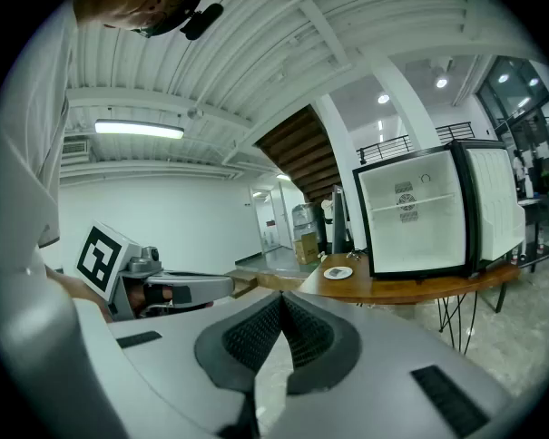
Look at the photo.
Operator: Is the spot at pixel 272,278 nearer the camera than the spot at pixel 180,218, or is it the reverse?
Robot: The spot at pixel 272,278
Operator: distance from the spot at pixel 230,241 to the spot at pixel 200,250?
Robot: 3.1 ft
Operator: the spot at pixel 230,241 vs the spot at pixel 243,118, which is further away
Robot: The spot at pixel 230,241
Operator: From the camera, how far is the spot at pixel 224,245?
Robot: 12.7 ft
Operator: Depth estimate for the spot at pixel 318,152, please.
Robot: 10.0 ft
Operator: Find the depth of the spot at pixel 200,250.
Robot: 11.1 ft
